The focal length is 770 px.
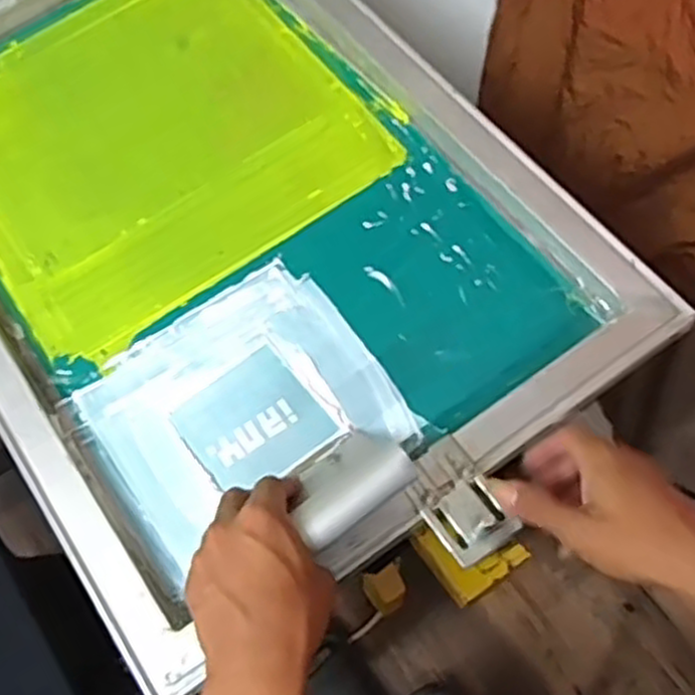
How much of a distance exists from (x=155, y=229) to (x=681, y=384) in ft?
2.364

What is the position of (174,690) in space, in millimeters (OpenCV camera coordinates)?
(-111, 220, 471)

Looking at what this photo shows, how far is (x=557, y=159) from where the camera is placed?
3.208ft

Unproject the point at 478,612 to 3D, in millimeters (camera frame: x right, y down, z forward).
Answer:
(221, 460, 1312)

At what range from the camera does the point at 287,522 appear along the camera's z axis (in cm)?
42.0

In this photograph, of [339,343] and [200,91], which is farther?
[200,91]

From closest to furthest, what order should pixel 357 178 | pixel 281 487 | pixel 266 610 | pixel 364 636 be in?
pixel 266 610 < pixel 281 487 < pixel 357 178 < pixel 364 636

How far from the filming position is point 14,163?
698 millimetres

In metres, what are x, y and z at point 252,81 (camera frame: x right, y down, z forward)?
(-0.091, -0.245, 0.726)

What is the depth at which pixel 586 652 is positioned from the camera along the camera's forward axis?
1.299 meters

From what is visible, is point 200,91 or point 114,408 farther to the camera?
point 200,91

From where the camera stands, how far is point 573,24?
85.3cm

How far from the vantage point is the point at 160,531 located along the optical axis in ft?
1.775

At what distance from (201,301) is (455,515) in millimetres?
270

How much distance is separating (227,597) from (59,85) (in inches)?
21.53

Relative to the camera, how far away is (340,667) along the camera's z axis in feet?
4.020

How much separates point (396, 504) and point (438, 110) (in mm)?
350

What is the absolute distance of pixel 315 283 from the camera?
24.71 inches

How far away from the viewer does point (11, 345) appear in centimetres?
60.9

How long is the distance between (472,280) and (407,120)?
17.1cm

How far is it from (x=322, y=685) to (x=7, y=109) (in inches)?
37.60

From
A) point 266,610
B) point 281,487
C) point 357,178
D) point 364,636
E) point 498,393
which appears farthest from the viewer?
point 364,636

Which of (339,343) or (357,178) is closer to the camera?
(339,343)
